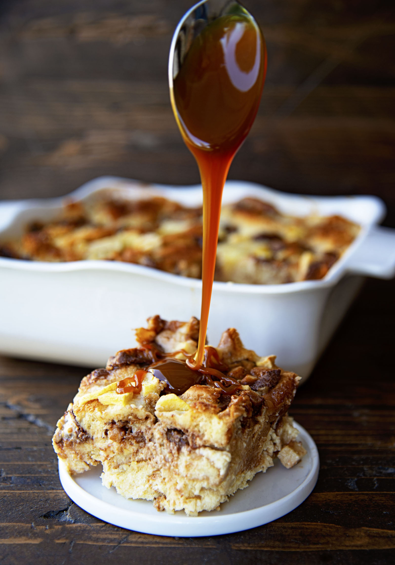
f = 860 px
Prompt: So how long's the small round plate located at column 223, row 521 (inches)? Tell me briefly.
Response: around 4.2 inches

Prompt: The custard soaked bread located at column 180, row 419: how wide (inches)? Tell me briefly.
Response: roughly 4.2 inches

